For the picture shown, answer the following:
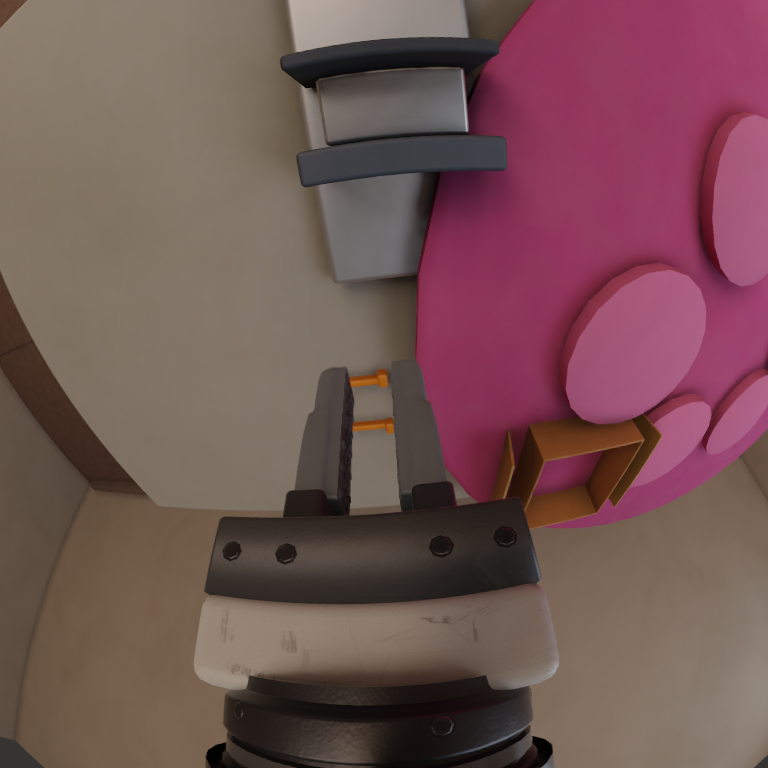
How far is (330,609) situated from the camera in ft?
0.173

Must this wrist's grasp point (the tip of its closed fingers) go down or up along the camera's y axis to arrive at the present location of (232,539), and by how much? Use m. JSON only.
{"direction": "down", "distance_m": 0.036}

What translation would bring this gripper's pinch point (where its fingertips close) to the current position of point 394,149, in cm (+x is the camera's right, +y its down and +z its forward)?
(1.0, -11.5, 1.2)

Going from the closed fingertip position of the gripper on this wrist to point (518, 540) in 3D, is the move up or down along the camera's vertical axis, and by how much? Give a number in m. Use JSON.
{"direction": "down", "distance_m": 0.032}

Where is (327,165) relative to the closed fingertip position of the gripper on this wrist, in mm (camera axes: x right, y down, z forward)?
(-24, -109, 16)

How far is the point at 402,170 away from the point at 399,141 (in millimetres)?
16

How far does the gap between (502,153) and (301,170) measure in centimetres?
10.4

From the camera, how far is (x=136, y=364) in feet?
1.049

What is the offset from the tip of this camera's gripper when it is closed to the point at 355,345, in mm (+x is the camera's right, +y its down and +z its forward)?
(-22, -35, 188)

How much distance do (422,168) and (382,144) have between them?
0.078ft

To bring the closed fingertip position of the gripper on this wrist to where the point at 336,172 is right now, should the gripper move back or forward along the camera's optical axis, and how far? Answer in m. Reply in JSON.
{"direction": "forward", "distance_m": 0.019}

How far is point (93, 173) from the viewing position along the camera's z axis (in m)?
0.184

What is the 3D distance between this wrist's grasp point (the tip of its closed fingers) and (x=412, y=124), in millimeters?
150

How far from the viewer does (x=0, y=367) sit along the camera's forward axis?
1182mm

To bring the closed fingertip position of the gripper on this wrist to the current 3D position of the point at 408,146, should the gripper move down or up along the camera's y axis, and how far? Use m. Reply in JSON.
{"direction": "up", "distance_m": 0.117}

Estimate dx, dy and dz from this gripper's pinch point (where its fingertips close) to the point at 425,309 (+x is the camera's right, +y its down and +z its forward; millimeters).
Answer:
(36, -55, 123)

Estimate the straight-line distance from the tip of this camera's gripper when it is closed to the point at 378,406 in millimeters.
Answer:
239

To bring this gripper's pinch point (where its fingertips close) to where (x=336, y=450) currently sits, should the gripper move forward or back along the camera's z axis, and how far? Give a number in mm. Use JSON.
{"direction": "back", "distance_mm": 35}

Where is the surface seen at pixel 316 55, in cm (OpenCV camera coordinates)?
(-3.2, -15.8, 10.8)

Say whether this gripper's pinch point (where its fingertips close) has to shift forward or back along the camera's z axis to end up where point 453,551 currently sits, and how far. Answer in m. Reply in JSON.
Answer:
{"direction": "back", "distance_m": 0.071}
